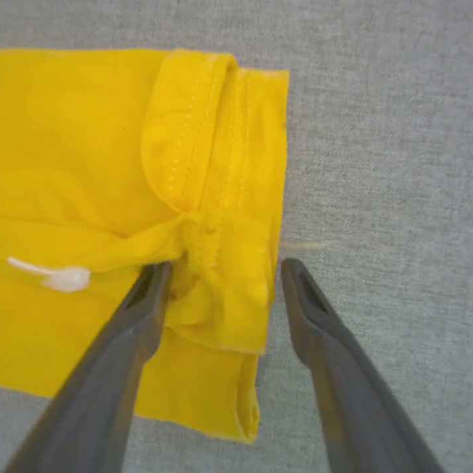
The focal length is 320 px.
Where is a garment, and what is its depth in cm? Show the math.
Position in the image: (91, 159)
Edges: (14, 389), (44, 51)
Span in the image = √((44 - 14)² + (389 - 51)²) = 339 px
Physical span ≈ 12.7 cm
Depth = focal length · physical span / span in the image = 320 · 12.7 / 339 = 12.0 cm
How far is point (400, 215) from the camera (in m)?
0.105
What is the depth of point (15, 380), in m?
0.120
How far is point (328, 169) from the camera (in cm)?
10.8
